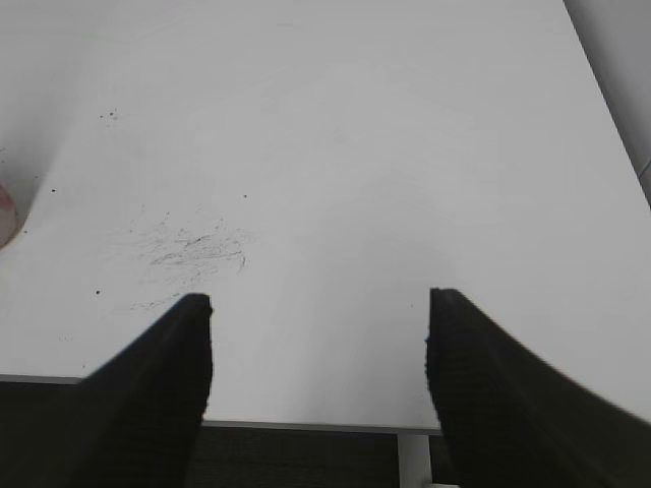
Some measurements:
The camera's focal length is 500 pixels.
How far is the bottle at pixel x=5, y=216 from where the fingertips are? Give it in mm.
379 mm
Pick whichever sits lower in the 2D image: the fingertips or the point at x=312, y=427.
the point at x=312, y=427
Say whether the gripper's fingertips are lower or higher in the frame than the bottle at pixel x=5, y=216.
lower
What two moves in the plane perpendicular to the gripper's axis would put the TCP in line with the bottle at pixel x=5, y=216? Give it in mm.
left by 247 mm, down by 85 mm
